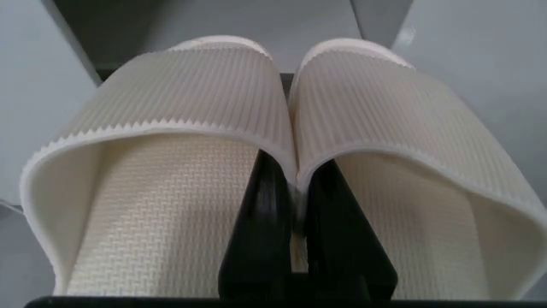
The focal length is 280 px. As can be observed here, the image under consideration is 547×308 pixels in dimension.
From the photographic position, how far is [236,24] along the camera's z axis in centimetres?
43.3

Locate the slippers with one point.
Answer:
[171,154]

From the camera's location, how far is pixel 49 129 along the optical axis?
272mm

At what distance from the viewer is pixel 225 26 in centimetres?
43.0

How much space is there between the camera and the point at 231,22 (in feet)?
1.423
